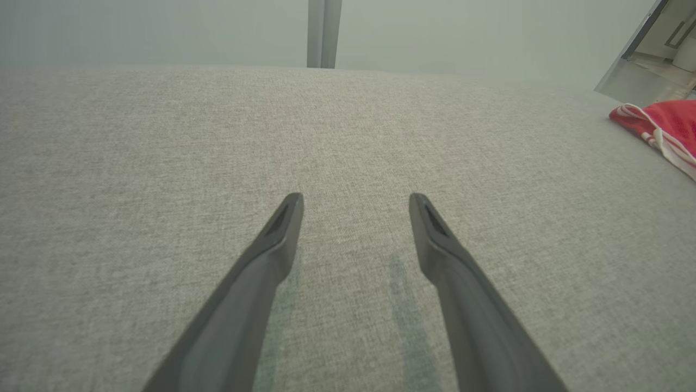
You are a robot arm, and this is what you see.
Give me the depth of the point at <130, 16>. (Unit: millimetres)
418mm
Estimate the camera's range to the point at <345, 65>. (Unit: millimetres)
599mm
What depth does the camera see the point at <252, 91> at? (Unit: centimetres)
21.9cm
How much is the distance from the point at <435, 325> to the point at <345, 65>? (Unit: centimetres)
59.8cm
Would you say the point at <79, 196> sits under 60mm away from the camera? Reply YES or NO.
NO
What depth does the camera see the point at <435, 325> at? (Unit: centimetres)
10.5cm
